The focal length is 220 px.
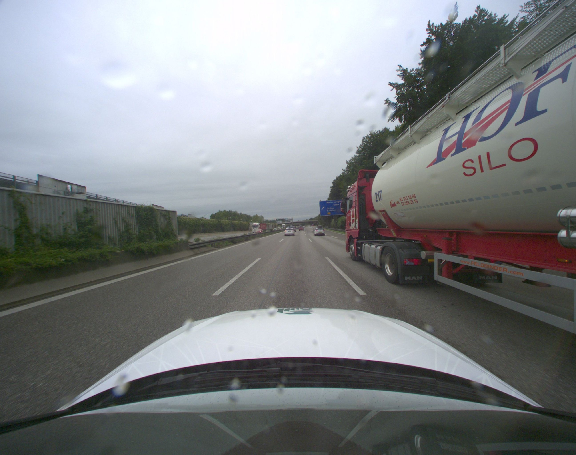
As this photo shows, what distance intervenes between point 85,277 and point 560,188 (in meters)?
9.72

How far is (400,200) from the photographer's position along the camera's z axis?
5262 mm

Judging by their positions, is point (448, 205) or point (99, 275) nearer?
point (448, 205)

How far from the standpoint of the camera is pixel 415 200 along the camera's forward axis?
4675 millimetres

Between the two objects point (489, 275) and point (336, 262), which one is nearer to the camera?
point (489, 275)

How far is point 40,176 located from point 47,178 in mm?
1561

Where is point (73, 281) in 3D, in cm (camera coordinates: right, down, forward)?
(-592, 147, 584)

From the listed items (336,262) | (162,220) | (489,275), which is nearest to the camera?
(489,275)

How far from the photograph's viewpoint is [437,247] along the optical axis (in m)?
4.70

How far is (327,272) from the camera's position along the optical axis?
734cm

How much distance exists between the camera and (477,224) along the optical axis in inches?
142

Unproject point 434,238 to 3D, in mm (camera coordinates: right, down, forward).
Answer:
(3158, 262, 4794)

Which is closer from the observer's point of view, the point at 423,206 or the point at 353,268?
the point at 423,206

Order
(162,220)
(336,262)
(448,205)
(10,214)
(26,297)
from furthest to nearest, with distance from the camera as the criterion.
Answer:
(162,220) → (336,262) → (10,214) → (26,297) → (448,205)

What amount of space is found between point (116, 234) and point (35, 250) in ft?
9.42

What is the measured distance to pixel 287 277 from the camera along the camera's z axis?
671 cm

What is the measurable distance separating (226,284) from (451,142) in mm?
5794

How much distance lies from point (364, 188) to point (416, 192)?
342 cm

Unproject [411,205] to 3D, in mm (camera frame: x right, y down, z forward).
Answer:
(2708, -461, 4894)

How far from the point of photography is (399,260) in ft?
17.2

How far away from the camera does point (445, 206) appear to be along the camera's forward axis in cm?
391

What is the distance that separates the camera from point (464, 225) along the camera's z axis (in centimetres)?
390

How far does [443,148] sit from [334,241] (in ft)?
65.8
